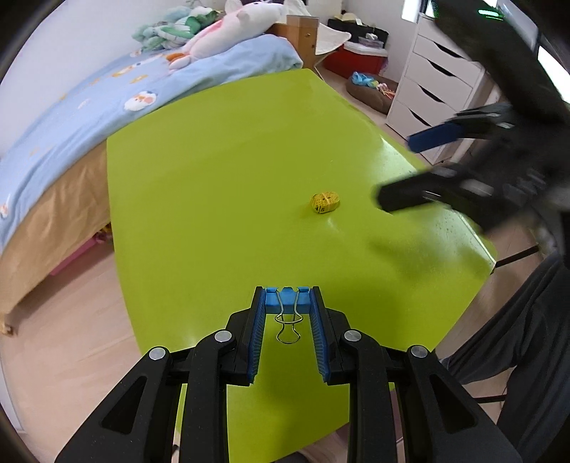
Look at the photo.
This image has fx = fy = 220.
[request] Which is nearest the camera out of the surface at (282, 362) and the surface at (155, 280)? Tell me briefly.
[reply] The surface at (282, 362) is in front.
[request] Not the pixel distance, the real one: how far is the surface at (468, 275) from the surface at (174, 327)? Tell me briefly.
[reply] Straight line: 33.6 cm.
[request] what is distance of the surface at (449, 256) to the camera
Tell me briefly.
[reply] Depth: 21.5 cm.
[request] How far off is the surface at (142, 314) from whoever took this picture? Tell me briefly.
[reply] I'd estimate 17.9 cm.
[request] Need the closer of the surface at (468, 275) and the surface at (402, 84) to the camera. Tell me briefly.
[reply] The surface at (468, 275) sits closer.
[request] What's the camera depth reading for the surface at (174, 327)? Tell me briefly.
[reply] Looks like 17.4 cm.
[request] Estimate the true distance between the surface at (282, 362) and the surface at (449, 256). Tell me briefly.
[reply] That's roughly 22.5 cm.
